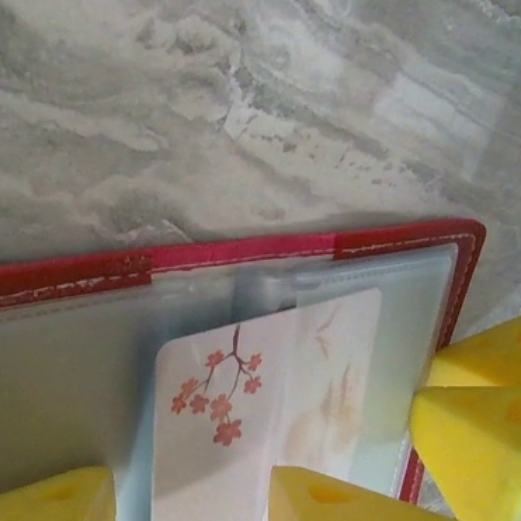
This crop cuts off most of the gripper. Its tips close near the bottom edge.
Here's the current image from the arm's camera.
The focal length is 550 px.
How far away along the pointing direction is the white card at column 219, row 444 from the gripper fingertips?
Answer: 0.8 centimeters
